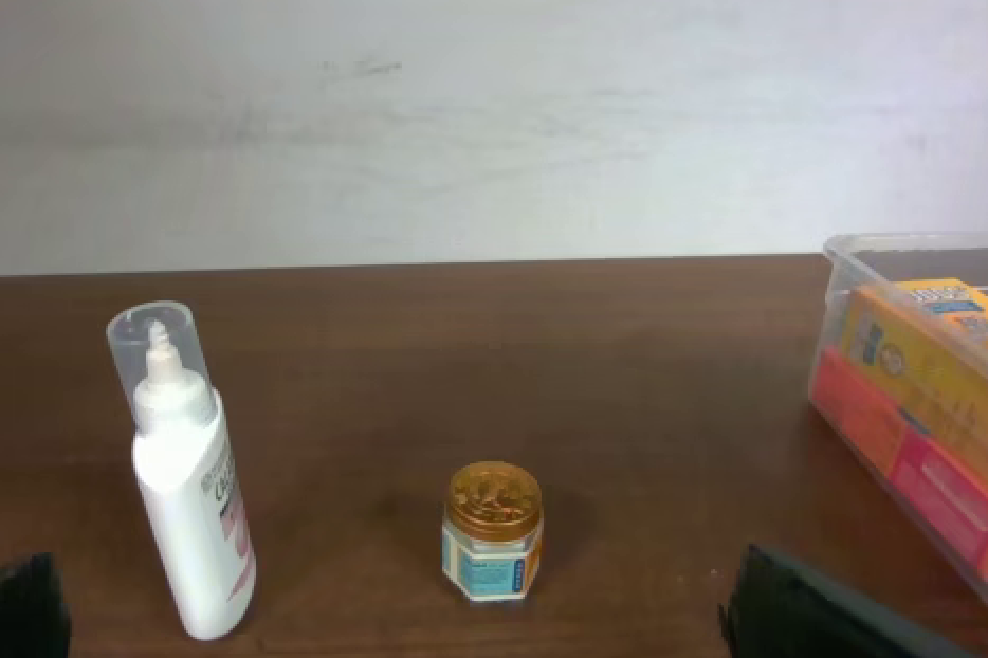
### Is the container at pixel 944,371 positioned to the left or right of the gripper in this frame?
From what I can see, right.

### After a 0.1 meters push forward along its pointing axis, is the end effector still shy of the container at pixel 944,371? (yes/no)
Yes

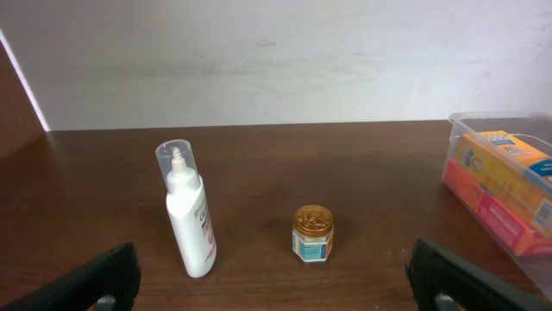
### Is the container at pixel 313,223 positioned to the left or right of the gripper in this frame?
From what I can see, right.

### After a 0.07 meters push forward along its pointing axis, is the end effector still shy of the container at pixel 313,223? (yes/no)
Yes

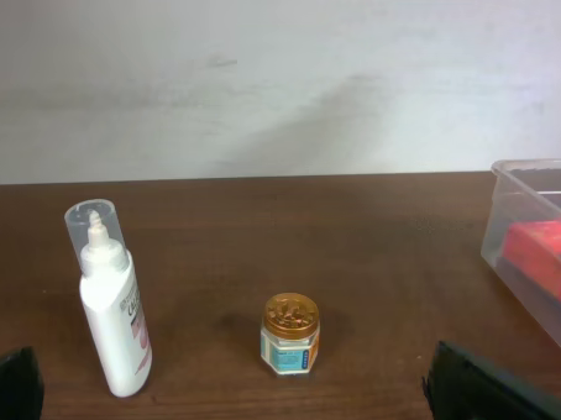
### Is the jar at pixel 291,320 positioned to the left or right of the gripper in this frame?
From what I can see, right.

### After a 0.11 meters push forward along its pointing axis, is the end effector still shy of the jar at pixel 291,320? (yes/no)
Yes

